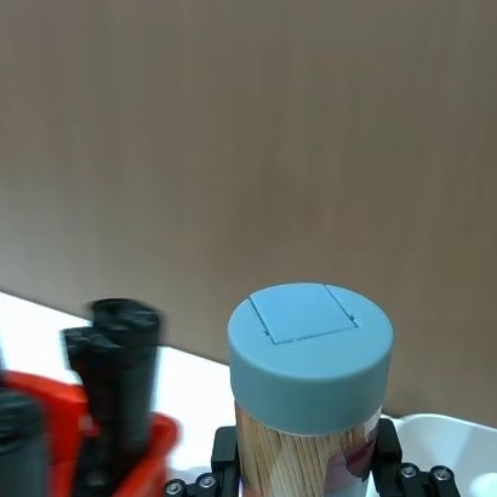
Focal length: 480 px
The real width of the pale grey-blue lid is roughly 1.6 inches.
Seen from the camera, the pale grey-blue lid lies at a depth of 4.8 inches.
